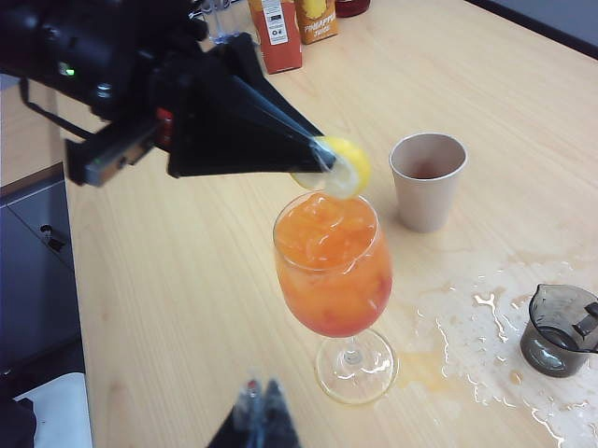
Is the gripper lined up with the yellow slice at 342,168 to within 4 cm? yes
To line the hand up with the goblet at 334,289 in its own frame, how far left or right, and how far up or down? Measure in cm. The in-plane displacement from the gripper axis to the goblet at 334,289 amounts to 2.4 cm right and 7.9 cm down.
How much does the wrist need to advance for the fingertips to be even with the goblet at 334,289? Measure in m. Roughly 0.126 m.
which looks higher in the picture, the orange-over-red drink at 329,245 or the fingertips In the picture, the orange-over-red drink at 329,245 appears higher than the fingertips.
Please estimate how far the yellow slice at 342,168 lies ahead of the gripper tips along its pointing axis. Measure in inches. Roughly 5.8 in ahead of the tips.
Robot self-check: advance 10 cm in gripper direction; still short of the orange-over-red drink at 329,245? yes
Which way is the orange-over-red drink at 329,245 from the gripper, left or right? The orange-over-red drink at 329,245? right.
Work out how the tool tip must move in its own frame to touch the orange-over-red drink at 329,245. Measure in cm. Move 2.1 cm right, 6.1 cm down and 14.5 cm forward.
